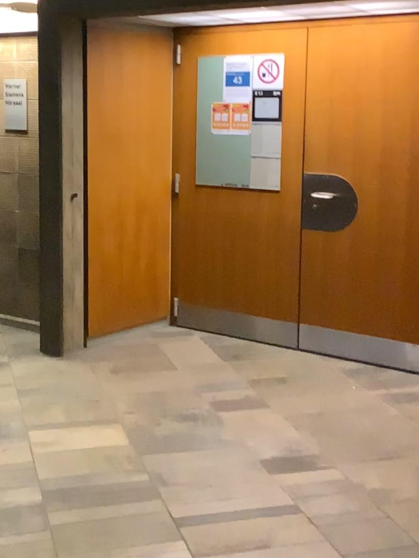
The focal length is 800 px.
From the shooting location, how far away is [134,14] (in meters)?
4.32

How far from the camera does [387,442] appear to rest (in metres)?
3.84

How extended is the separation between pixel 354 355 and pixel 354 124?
1390 mm

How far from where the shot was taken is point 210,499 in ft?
10.6

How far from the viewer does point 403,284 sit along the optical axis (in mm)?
4830

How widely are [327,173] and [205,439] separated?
6.35 ft

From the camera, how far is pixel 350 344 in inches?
198

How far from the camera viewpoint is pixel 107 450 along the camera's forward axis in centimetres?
362

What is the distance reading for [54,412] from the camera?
4.00m

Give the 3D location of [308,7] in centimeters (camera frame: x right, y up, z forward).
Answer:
(49, 133, 386)

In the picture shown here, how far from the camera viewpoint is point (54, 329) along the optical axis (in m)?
4.99

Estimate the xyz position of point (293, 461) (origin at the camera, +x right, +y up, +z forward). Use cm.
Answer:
(36, -78, 360)

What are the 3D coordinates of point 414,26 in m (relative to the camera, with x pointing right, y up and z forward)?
(1.17, 1.44, 4.53)

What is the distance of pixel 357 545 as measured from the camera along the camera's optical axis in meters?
2.96
